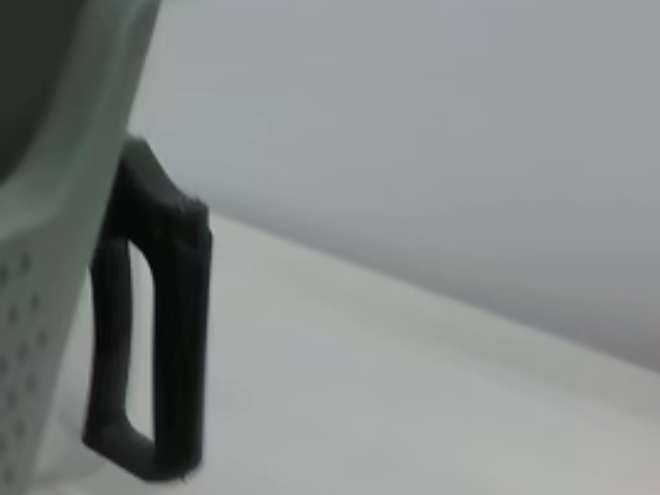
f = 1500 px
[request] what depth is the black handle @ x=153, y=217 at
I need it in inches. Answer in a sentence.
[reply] The distance between the lens and the black handle @ x=153, y=217 is 18.6 in.
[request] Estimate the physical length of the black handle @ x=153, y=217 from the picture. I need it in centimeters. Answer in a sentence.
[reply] The physical length of the black handle @ x=153, y=217 comes to roughly 10.5 cm.
